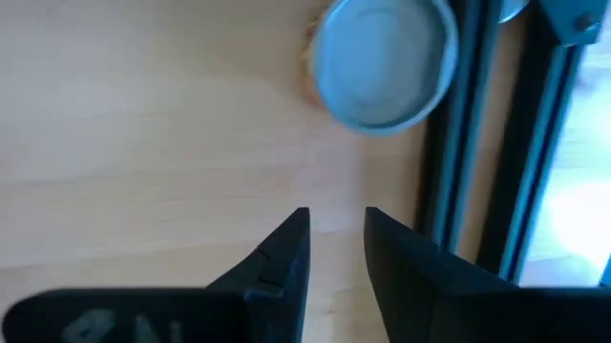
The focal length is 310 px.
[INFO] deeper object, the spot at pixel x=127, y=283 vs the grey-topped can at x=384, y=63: the spot at pixel x=127, y=283
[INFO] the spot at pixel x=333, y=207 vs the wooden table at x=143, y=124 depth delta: 1.5 inches
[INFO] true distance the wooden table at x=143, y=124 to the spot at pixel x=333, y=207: 4.5 inches
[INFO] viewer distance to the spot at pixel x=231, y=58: 5.9 inches
